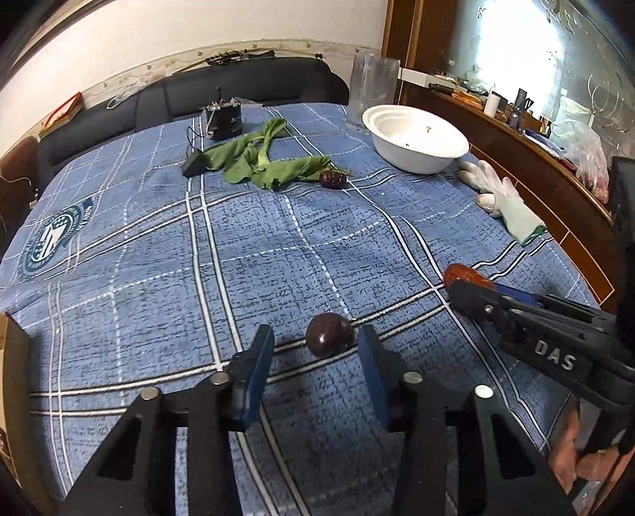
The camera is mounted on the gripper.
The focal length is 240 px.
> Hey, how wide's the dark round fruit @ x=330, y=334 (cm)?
My estimate is 2.7 cm.
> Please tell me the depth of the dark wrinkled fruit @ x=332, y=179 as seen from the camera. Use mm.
232 mm, roughly.
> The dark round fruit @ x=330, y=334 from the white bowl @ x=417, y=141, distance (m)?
Close to 0.329 m.
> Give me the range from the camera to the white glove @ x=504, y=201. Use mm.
Estimated at 228 mm.
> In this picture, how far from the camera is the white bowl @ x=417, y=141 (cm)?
The white bowl @ x=417, y=141 sits about 31.3 cm away.
